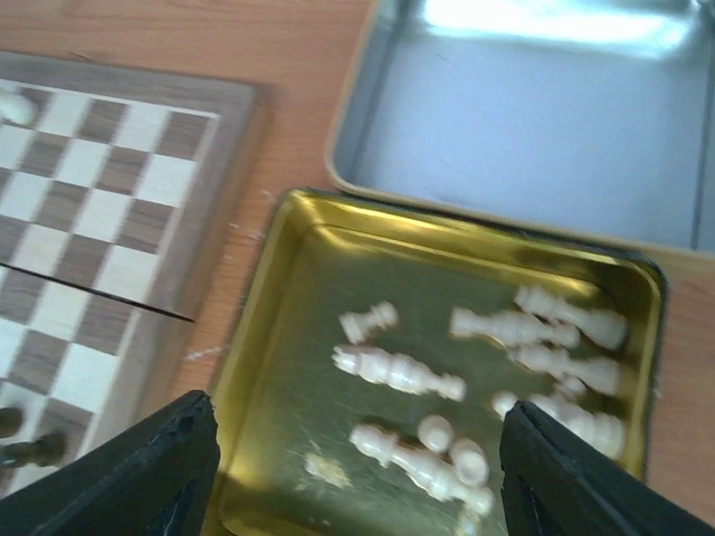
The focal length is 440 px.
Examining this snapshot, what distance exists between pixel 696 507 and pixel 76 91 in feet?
1.364

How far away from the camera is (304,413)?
227 millimetres

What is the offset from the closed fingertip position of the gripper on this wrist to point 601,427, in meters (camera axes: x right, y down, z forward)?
(0.098, 0.033, 0.081)

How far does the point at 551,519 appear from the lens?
7.8 centimetres

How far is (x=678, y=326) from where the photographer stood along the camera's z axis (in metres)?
0.212

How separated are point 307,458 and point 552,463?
174 mm

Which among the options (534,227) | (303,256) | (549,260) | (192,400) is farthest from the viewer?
(303,256)

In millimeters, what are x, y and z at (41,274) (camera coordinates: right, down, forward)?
(-183, 5, 252)

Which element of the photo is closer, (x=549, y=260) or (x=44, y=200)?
(x=549, y=260)

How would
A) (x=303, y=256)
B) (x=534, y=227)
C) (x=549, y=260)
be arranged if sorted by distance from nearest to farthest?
(x=534, y=227) → (x=549, y=260) → (x=303, y=256)

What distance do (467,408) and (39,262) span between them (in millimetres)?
254

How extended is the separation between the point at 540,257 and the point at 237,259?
6.62 inches

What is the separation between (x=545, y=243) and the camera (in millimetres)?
187

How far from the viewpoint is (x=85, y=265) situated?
0.248 meters

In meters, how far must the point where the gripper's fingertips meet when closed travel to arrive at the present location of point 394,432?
0.132

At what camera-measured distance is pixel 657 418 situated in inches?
8.00

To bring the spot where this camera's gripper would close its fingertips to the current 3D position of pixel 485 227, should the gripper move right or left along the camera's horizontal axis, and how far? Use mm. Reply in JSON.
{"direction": "right", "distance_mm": 54}

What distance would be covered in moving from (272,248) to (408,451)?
0.380 ft

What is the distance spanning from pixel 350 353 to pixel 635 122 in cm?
20.4

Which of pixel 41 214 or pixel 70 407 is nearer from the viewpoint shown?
pixel 70 407

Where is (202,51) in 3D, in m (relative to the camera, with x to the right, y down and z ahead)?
(-0.111, -0.154, 0.312)

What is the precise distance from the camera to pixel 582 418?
0.585 ft

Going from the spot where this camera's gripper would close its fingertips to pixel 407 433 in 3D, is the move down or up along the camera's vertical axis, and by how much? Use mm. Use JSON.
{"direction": "down", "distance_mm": 50}

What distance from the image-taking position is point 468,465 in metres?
0.191

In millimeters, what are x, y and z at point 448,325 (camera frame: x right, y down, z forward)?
(48, 31, 227)

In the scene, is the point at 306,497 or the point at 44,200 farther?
the point at 44,200

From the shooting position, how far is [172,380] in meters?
0.245
